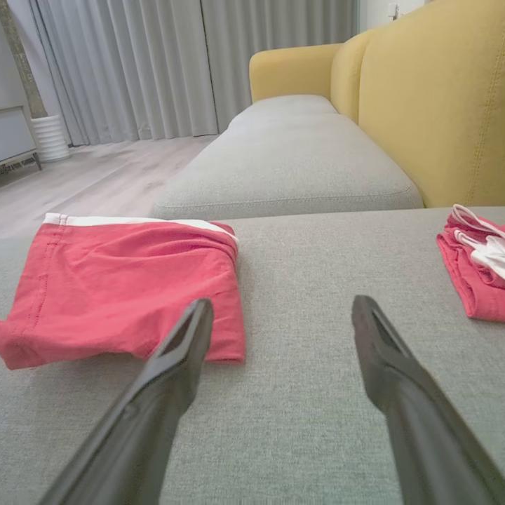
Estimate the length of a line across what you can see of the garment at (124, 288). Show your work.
Actual size ≈ 15.1 cm
Opposite edges: (16, 291), (237, 285)
Size in pixels = √((237 − 16)² + (291 − 285)²) = 221 px
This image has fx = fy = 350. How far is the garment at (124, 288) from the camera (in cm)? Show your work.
Depth = focal length × actual size / size in pixels = 350 × 15.1 / 221 = 23.9 cm
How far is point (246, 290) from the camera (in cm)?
29.2
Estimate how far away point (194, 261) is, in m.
0.259
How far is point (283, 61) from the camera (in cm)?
259.2
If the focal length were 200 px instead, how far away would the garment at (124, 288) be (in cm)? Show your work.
Depth = focal length × actual size / size in pixels = 200 × 15.1 / 221 = 13.7 cm
